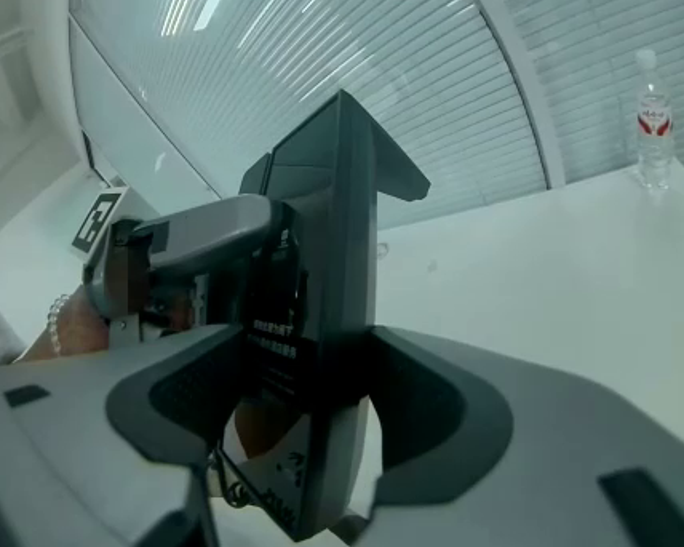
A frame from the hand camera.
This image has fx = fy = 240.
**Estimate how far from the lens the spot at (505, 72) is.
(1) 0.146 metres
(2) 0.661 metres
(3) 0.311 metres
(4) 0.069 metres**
3

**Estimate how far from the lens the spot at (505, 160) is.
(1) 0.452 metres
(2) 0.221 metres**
1

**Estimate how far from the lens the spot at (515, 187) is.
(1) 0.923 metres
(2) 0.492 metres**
2

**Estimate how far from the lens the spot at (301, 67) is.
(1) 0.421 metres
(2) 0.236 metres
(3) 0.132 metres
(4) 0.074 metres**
1

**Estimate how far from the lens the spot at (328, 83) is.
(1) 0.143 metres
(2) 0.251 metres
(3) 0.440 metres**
3

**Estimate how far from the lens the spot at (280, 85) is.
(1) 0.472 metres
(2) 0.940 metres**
1

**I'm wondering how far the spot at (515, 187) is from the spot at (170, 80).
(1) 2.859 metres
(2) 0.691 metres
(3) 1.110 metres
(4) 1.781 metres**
3

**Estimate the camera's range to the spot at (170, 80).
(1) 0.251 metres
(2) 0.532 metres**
2

